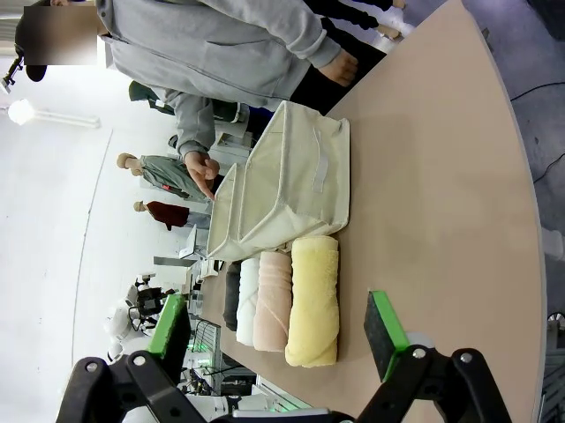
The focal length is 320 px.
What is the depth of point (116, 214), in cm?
463.3
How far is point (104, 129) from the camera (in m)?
5.01
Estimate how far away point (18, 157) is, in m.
4.05
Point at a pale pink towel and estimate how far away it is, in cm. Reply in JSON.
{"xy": [275, 288], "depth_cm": 65.4}
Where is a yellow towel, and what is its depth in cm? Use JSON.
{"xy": [314, 313], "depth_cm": 47.9}
